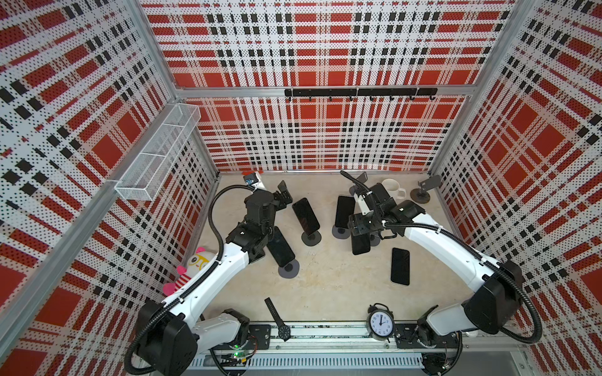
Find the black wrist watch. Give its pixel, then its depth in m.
(284, 331), 0.756 m
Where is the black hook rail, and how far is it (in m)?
(411, 92), 0.896 m
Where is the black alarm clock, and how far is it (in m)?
(380, 322), 0.755 m
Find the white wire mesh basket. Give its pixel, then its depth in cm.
(142, 180), 69.4 cm
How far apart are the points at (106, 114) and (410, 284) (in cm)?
111.0
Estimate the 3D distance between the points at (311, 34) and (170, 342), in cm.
90.8
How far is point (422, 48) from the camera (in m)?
0.81
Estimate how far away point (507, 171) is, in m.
0.79
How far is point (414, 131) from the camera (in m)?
1.09
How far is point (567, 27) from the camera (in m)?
0.60
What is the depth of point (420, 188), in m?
1.07
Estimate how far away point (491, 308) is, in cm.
41.5
